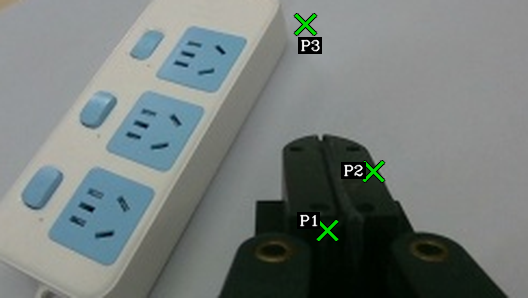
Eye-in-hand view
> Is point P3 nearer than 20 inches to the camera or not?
yes
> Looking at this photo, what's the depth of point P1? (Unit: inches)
3.2 inches
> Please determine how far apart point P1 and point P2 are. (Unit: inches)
0.9 inches
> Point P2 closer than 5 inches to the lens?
yes
